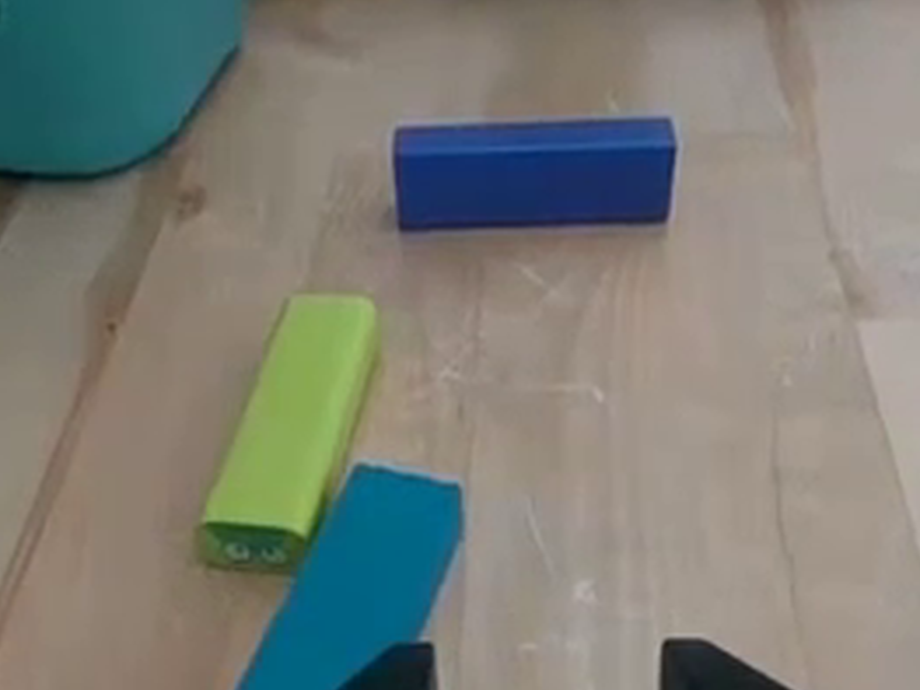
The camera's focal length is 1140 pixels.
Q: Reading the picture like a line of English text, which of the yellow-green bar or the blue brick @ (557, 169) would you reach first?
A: the yellow-green bar
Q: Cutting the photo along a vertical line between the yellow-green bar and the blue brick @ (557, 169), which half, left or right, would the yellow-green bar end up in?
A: left
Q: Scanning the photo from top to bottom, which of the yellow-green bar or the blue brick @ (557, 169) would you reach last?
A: the yellow-green bar
